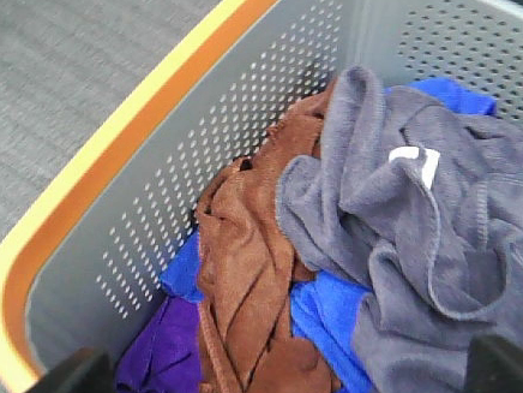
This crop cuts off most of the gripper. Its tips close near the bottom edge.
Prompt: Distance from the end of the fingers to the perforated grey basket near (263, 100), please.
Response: 30.7 centimetres

